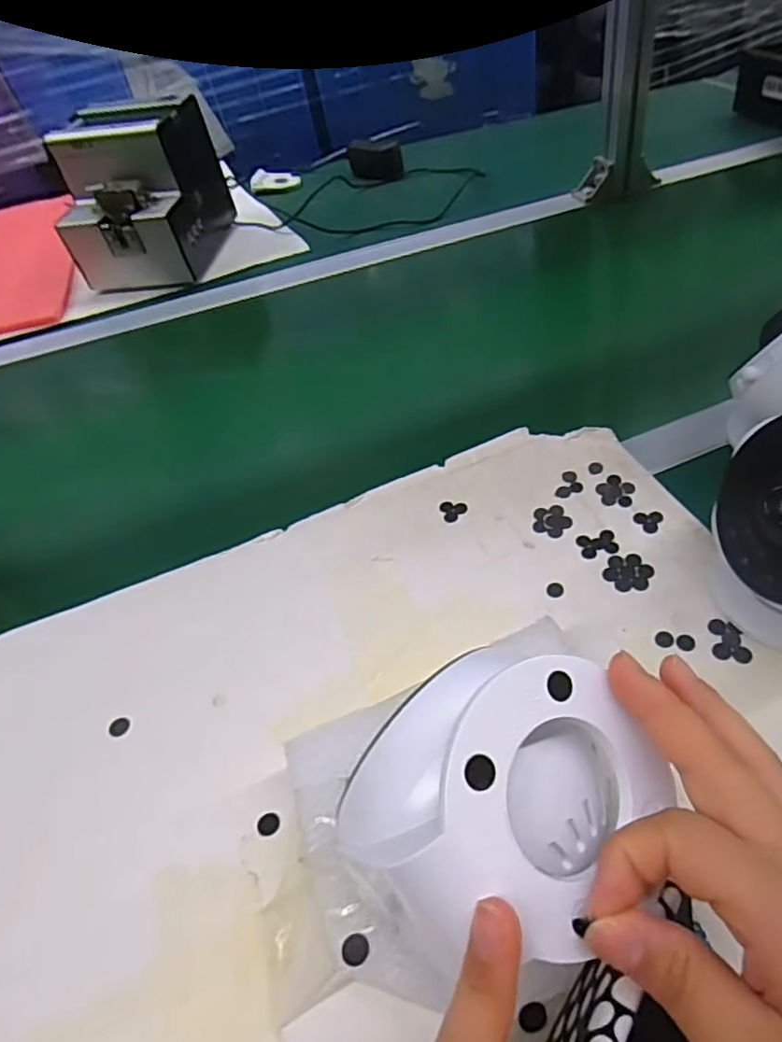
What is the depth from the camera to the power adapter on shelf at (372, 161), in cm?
90.3
